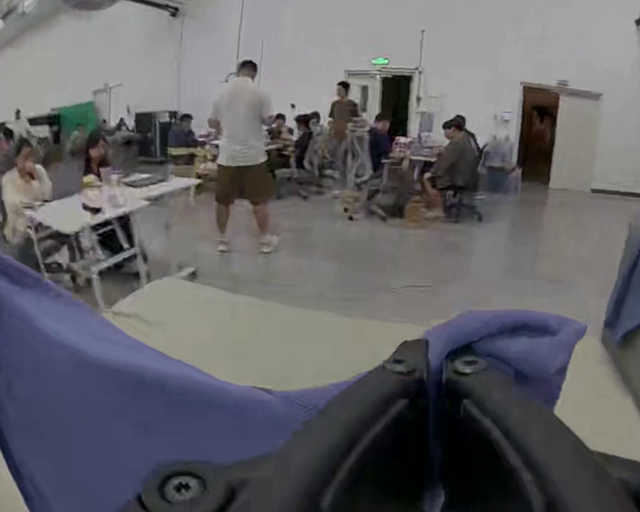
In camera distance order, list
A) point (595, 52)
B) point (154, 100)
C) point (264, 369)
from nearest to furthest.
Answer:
1. point (264, 369)
2. point (595, 52)
3. point (154, 100)

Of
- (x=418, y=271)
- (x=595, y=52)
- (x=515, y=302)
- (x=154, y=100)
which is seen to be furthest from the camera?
(x=154, y=100)

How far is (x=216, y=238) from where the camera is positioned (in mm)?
3689

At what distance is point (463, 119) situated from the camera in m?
4.07

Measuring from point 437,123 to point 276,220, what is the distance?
3908 millimetres

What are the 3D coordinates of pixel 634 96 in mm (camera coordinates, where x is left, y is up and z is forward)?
(-5909, 3006, 4402)

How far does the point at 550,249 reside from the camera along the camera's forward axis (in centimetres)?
322.1

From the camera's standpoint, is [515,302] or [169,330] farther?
[515,302]

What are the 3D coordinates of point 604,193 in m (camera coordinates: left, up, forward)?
(-5.616, 1.123, 5.388)

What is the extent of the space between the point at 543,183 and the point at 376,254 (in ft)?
15.94

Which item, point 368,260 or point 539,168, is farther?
point 539,168

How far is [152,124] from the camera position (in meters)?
7.80

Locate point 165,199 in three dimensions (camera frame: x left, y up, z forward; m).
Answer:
(1.127, 0.355, 2.434)

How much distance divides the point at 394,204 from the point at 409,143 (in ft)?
2.74

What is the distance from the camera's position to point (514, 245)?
3373mm

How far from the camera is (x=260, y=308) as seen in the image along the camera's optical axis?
1.49 meters

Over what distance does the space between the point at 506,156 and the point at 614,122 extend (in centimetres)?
249.2

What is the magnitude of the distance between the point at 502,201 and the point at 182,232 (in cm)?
453.5

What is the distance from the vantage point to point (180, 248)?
343.1cm

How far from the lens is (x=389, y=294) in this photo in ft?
8.52

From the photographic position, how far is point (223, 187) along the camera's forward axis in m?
3.11

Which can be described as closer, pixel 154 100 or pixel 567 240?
pixel 567 240

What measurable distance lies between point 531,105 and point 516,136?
2.353 ft
